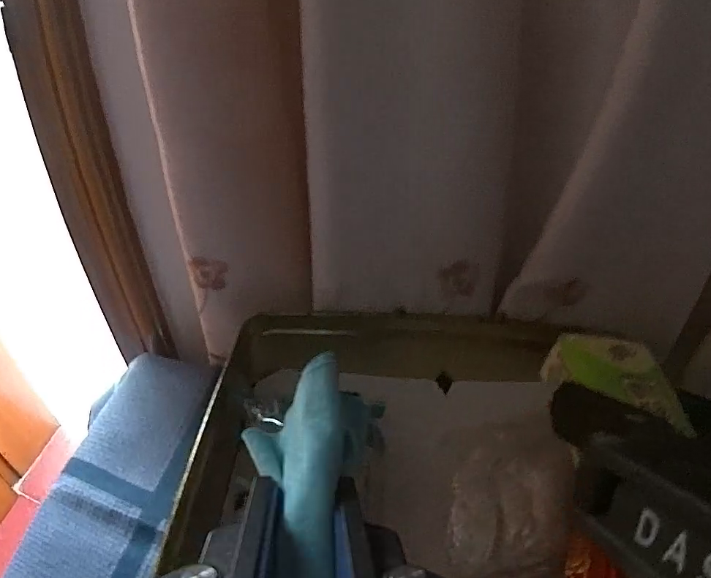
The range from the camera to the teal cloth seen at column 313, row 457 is 10.6 cm.
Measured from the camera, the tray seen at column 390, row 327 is 19.4 cm away.
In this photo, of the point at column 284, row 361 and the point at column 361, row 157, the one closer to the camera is the point at column 361, row 157.
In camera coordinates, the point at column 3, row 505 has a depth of 77.8 cm.
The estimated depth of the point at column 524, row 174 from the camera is 14.4 cm.
